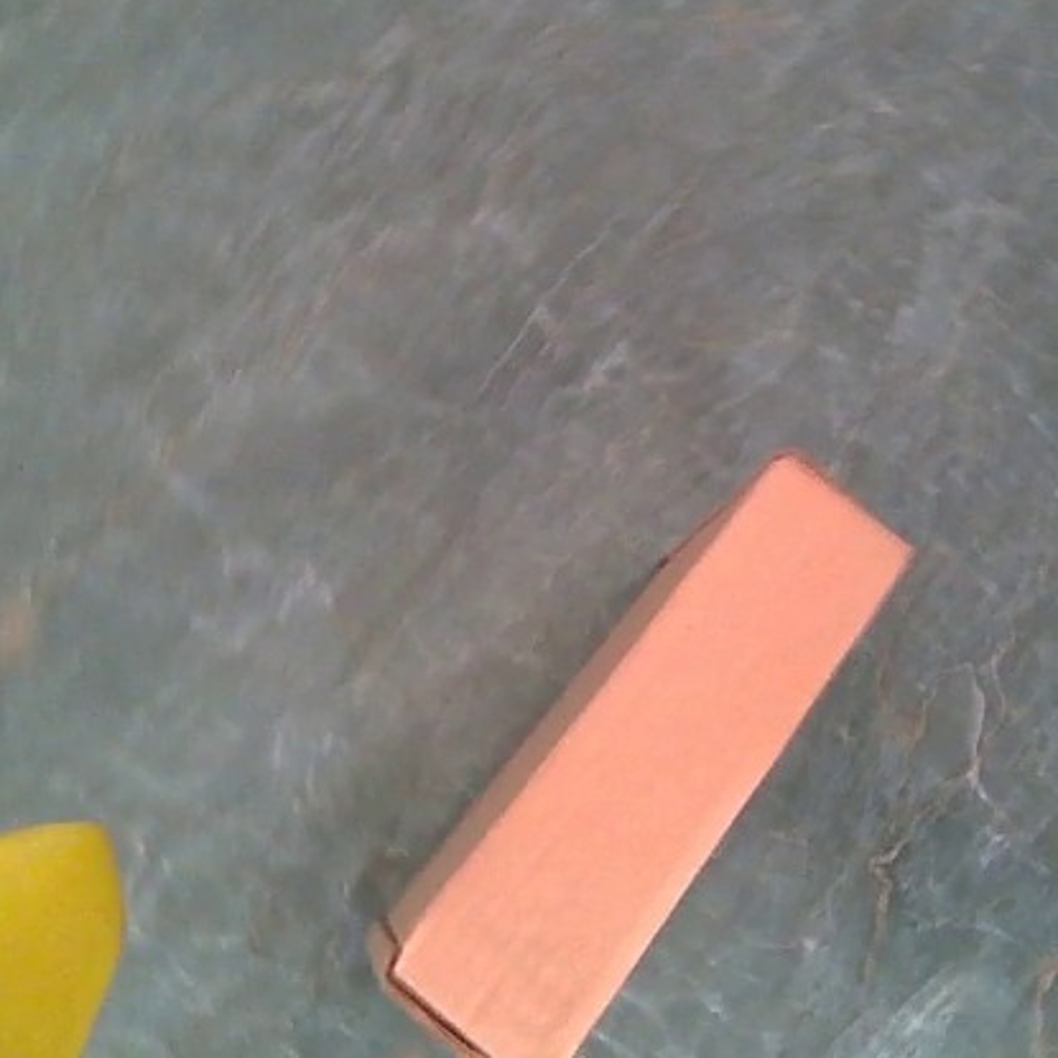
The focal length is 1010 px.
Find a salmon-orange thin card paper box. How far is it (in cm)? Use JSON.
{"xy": [511, 944], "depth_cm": 19.9}
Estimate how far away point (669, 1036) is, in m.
0.29
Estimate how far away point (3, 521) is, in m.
0.30
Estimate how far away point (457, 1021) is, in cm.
19.2
